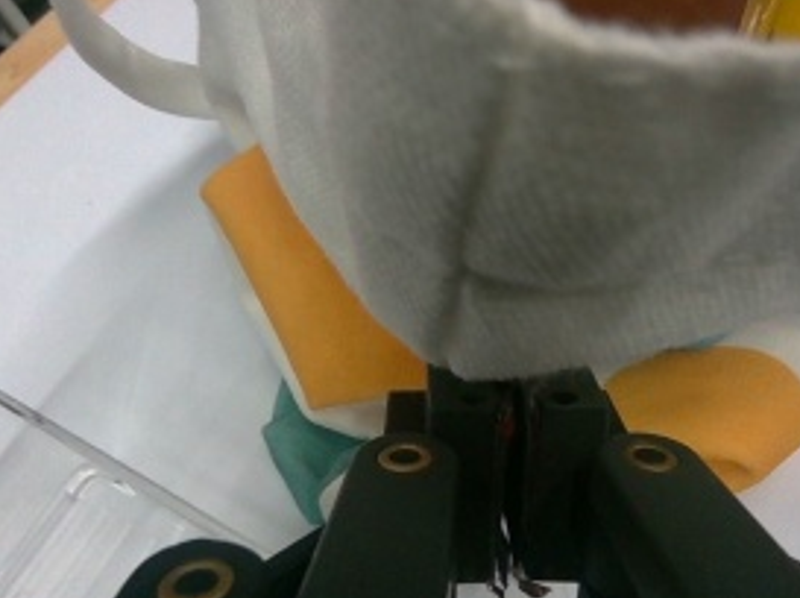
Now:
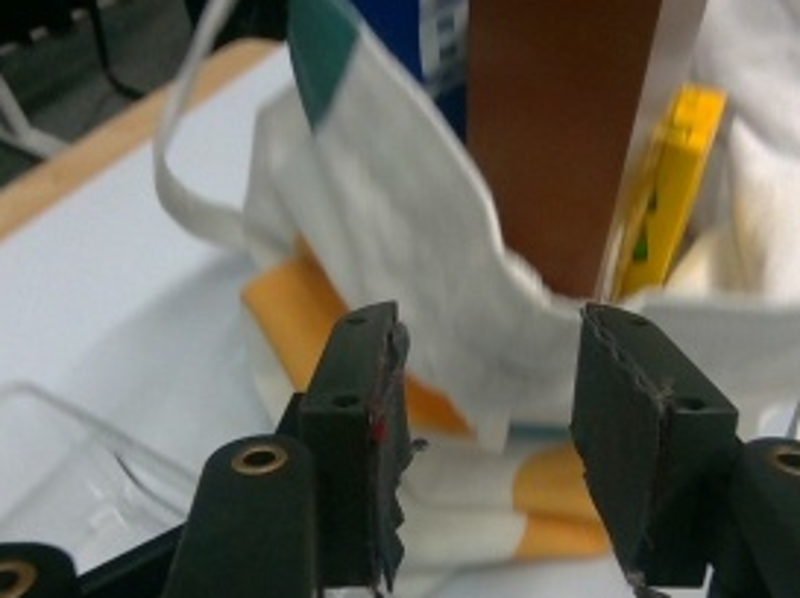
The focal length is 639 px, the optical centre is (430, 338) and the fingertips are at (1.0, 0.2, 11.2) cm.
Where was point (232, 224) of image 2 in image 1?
[193, 83]
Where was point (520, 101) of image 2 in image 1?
out of view
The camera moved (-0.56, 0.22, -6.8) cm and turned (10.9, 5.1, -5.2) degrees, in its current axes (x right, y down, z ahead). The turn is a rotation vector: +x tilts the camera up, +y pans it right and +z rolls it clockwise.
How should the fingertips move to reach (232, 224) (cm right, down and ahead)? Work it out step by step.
Same point in image 1: (193, 83)
Lens distortion: small
With the camera's turn undone = (193, 83) rotated by (-10.9, -5.1, 5.2) degrees = (161, 187)
Parallax in x = 161 − 232 = -71 px
Pixels from centre = 161 − 430 = -269 px
Depth = (focal length × move right − pixels from centre × move ahead) / parallax = (639 × (-0.56) − (-269) × (-6.8)) / (-71) = (-357.84 − 1829.2) / (-71) = -2187.04 / (-71) = 30.8 cm
Right of the camera = (x − centre x) × depth / focal length = (232 − 430) × 30.8 / 639 = -9.5 cm
Down from the camera = (y − centre y) × depth / focal length = (224 − 338) × 30.8 / 639 = -5.5 cm
Offset = (right, down, depth) − fingertips = (-9.5, -5.5, 30.8) − (1.0, 0.2, 11.2) = (-10.5, -5.7, 19.6) cm
If I closed now, would that point be between the fingertips? no
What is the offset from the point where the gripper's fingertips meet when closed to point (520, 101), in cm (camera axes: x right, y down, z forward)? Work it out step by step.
Same point in image 1: out of view, so can't triangulate
Depth by eye ≈ 17.2 cm
Right of the camera = (x − centre x) × depth / focal length = (520 − 430) × 17.2 / 639 = 2.4 cm
Down from the camera = (y − centre y) × depth / focal length = (101 − 338) × 17.2 / 639 = -6.4 cm
Offset = (right, down, depth) − fingertips = (2.4, -6.4, 17.2) − (1.0, 0.2, 11.2) = (1.4, -6.6, 6.0) cm
If I closed now, would that point be between the fingertips? no
